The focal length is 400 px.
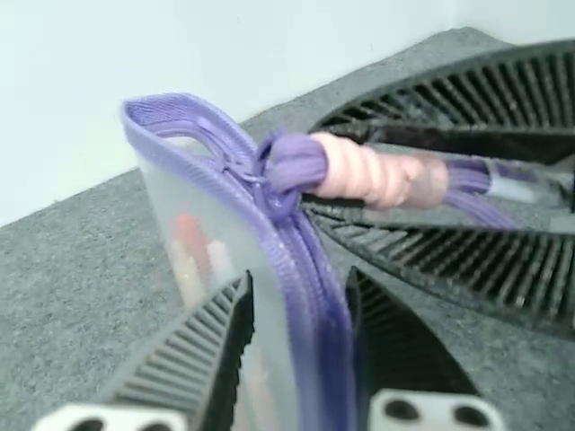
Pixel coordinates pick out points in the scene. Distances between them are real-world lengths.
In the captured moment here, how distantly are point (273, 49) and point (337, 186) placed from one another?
1.651 feet

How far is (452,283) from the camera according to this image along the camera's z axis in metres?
0.094

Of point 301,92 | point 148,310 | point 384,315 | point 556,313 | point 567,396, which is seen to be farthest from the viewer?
point 301,92

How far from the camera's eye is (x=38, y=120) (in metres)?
0.433

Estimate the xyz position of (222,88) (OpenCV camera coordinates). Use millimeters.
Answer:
(-85, -170, 543)

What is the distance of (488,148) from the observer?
4.13 inches

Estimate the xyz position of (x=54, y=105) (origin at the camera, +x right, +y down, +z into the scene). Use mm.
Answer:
(-247, -118, 435)

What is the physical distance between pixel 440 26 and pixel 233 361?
80.5 cm

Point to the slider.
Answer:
(260,170)

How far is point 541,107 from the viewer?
0.094 metres

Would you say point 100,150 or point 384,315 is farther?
point 100,150

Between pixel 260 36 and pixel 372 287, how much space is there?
1.627 ft

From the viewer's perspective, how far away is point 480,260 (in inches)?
3.73

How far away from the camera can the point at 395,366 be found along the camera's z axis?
8.5 cm

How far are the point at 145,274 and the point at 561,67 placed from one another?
0.361 metres

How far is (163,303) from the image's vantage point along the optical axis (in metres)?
0.355

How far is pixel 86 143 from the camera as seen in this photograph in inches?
18.67

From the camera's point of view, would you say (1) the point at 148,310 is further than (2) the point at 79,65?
No
